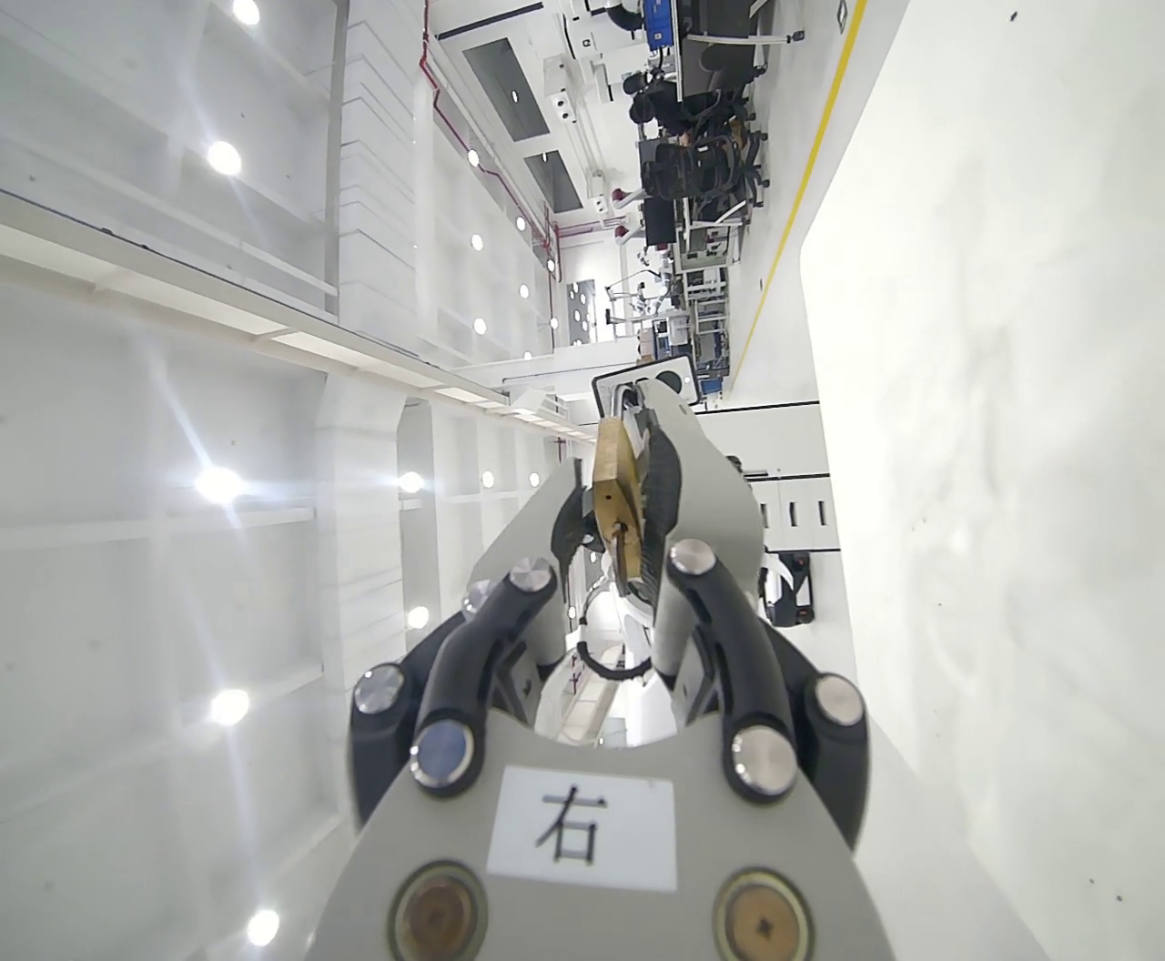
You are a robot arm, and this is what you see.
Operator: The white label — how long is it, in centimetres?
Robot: 2.5
